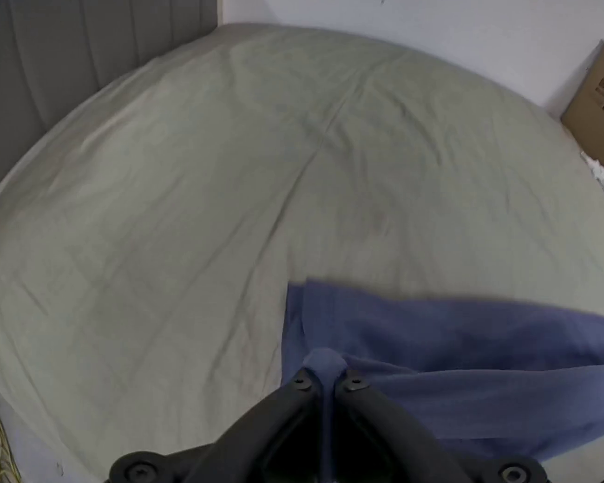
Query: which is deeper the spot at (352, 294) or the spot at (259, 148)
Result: spot at (259, 148)
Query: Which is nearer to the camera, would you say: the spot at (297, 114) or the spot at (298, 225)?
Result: spot at (298, 225)
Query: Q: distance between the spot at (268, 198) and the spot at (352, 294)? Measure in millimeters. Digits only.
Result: 118
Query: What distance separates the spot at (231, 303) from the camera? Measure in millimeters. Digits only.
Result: 182
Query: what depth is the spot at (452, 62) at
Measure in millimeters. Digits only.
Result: 737
